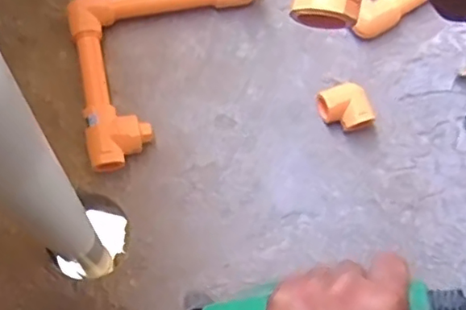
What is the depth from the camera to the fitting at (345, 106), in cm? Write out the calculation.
Edges: (321, 117), (368, 98)
Real size parallel to the image plane ≈ 5.6 cm
Size in pixels = sqrt((368 - 321)^2 + (117 - 98)^2) = 51 px
Focal length ≈ 570 px
Depth = focal length * real size / size in pixels = 570 * 5.6 / 51 = 62.6 cm
